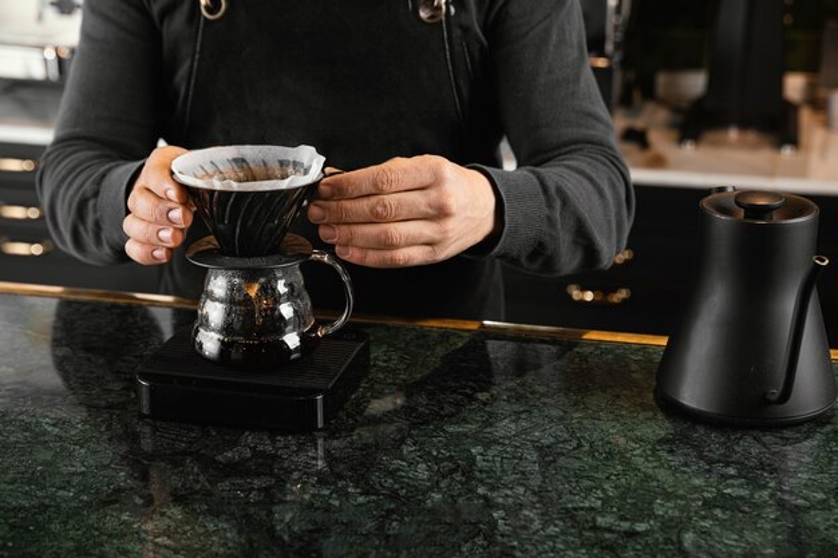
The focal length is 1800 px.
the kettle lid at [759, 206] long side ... 0.09 metres
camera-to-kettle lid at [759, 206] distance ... 1.40 metres
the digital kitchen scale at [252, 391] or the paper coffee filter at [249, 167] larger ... The digital kitchen scale
